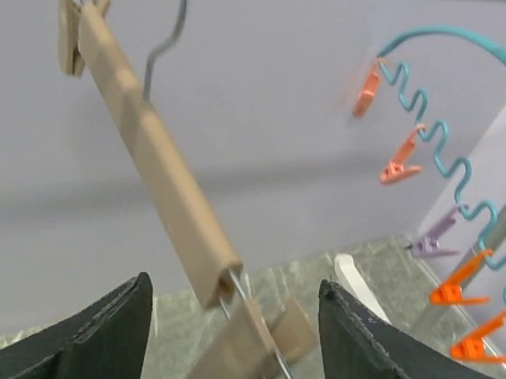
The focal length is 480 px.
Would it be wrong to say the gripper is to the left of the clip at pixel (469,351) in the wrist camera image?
no
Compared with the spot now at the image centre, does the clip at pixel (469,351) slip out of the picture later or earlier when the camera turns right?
later
